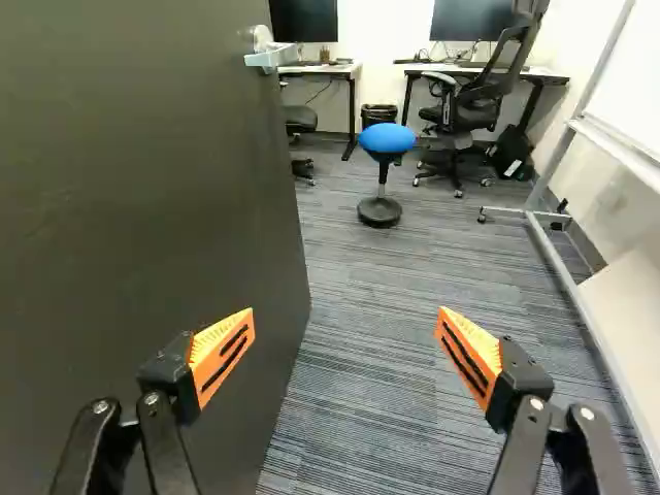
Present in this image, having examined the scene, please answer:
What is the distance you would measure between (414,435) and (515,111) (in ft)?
9.484

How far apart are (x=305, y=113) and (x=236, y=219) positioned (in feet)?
5.846

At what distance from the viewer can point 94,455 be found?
0.268 feet

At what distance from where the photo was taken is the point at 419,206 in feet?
6.181

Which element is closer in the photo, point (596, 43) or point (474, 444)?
point (474, 444)

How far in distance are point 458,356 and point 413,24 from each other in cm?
291.6

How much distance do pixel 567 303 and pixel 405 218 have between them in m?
1.019

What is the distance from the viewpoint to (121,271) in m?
0.273

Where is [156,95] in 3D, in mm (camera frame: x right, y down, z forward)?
(-221, -197, 291)

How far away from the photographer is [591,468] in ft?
0.254

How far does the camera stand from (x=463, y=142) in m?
1.961

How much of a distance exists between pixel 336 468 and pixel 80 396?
2.617ft

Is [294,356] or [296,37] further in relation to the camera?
[296,37]

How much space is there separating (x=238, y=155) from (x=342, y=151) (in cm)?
249.3

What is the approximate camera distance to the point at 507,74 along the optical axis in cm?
148.6

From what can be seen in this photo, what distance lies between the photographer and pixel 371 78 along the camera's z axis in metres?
2.467

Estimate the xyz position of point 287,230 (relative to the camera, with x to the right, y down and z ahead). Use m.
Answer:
(-0.161, -0.086, 0.756)

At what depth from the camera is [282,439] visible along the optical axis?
834 mm

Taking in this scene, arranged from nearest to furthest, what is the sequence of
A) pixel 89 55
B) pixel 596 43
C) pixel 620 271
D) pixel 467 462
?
1. pixel 89 55
2. pixel 467 462
3. pixel 620 271
4. pixel 596 43

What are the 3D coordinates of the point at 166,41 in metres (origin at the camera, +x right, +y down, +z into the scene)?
(-0.213, -0.266, 0.292)

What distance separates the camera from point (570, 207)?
1.624m

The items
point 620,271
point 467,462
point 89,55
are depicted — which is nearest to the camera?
point 89,55

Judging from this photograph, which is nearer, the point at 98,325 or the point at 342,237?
the point at 98,325
